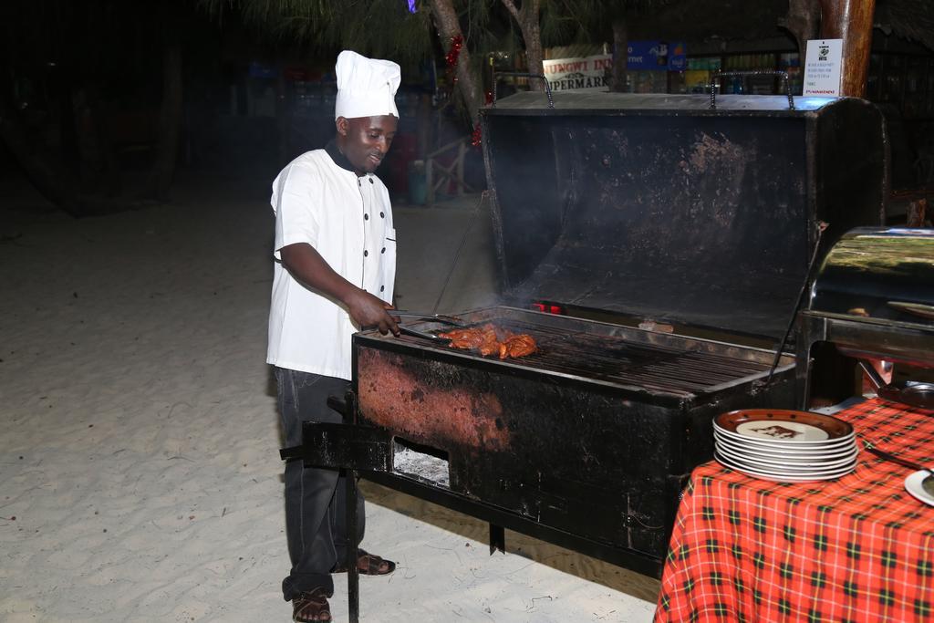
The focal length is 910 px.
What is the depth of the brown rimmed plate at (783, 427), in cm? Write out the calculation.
Edge pixels: (713, 422), (853, 428)
True span ~ 35.3 cm
Span in pixels = sqrt((853 - 713)**2 + (428 - 422)**2) = 140 px
Depth = focal length * true span / span in pixels = 910 * 35.3 / 140 = 229.4 cm
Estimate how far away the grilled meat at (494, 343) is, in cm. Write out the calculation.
Edge pixels: (446, 331), (533, 353)
True span ~ 31.3 cm
Span in pixels = sqrt((533 - 446)**2 + (353 - 331)**2) = 90 px
Depth = focal length * true span / span in pixels = 910 * 31.3 / 90 = 316.5 cm
